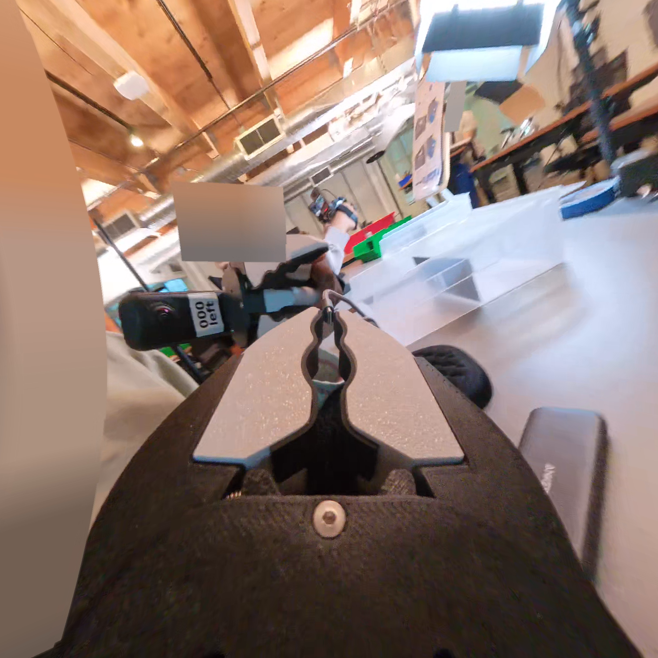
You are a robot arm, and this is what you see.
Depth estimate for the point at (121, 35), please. About 2533 mm.
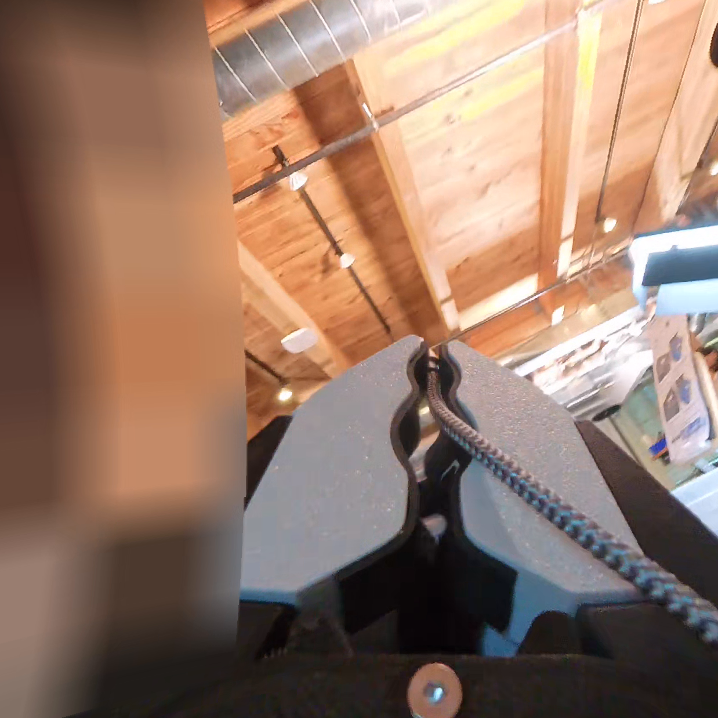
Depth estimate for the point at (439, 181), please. About 3528 mm.
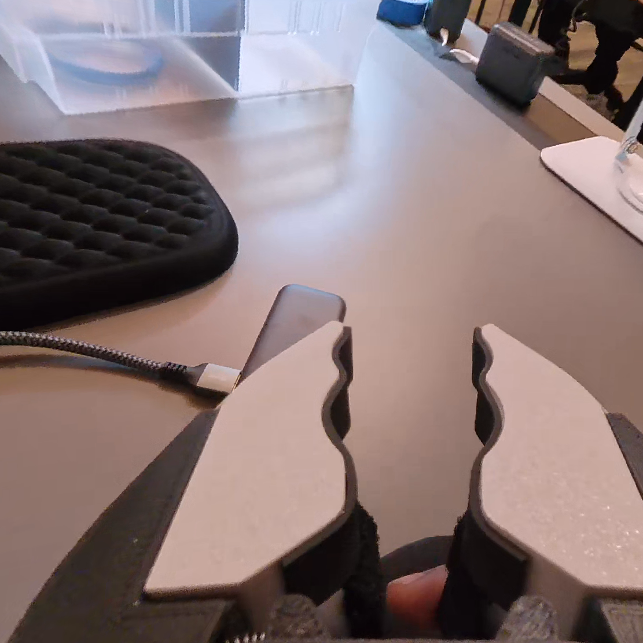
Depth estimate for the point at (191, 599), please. About 63 mm.
